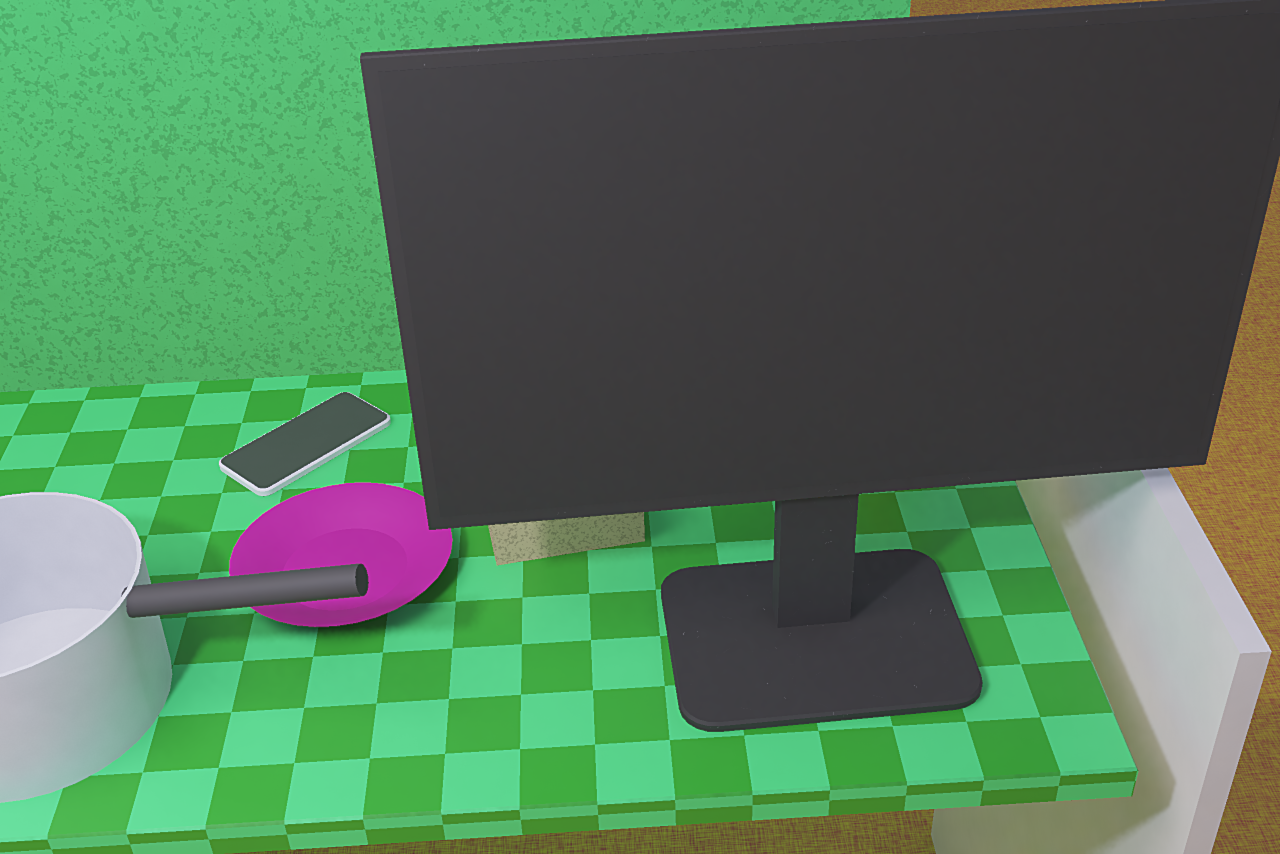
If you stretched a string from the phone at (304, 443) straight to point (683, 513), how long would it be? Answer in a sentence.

The phone at (304, 443) and point (683, 513) sit about 35.2 cm from each other.

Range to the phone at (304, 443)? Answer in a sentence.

The z-distance from the camera to the phone at (304, 443) is 132.9 cm.

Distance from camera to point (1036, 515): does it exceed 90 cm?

Yes.

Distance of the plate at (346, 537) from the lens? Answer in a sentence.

Measured from the camera, the plate at (346, 537) is 122.6 cm away.

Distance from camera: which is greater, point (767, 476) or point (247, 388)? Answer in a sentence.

Between point (247, 388) and point (767, 476), the one that lies farther from the camera is point (247, 388).

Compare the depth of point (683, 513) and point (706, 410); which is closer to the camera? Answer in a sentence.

Between point (683, 513) and point (706, 410), the one closer to the camera is point (706, 410).

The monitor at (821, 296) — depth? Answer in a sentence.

The z-distance from the camera to the monitor at (821, 296) is 93.7 cm.

